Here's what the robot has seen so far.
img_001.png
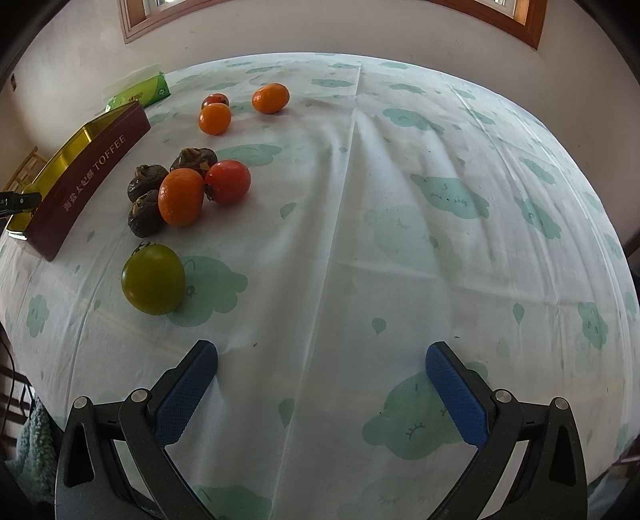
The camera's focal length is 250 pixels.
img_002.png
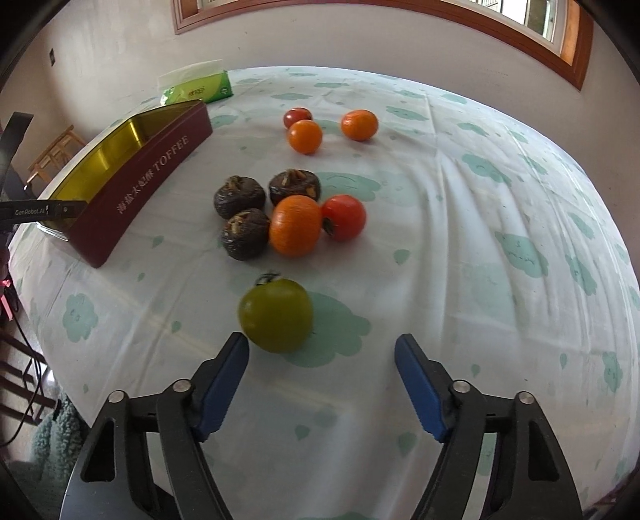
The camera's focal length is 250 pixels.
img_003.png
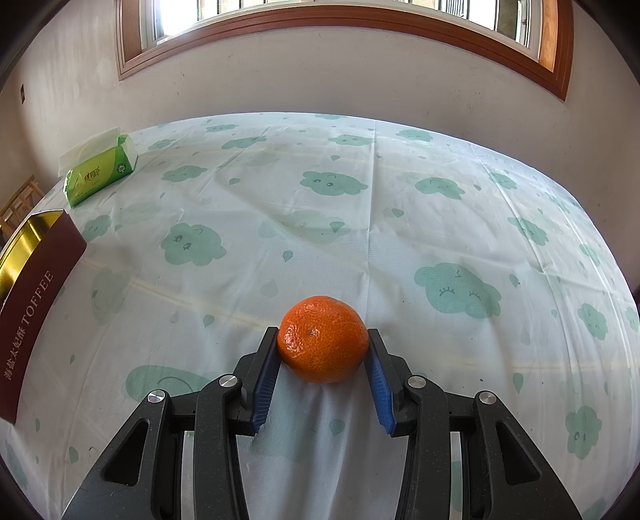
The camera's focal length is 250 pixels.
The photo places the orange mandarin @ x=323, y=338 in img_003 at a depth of 4 inches.
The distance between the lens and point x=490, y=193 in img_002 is 8 inches.
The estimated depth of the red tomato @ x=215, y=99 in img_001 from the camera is 8 inches.
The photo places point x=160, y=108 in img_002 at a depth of 10 inches.
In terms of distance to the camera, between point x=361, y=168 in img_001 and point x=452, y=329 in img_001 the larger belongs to point x=361, y=168 in img_001.
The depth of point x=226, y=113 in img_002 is 12 inches.
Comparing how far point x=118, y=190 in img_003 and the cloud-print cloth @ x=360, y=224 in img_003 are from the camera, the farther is point x=118, y=190 in img_003.
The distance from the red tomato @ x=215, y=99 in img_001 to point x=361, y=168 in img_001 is 8 inches.
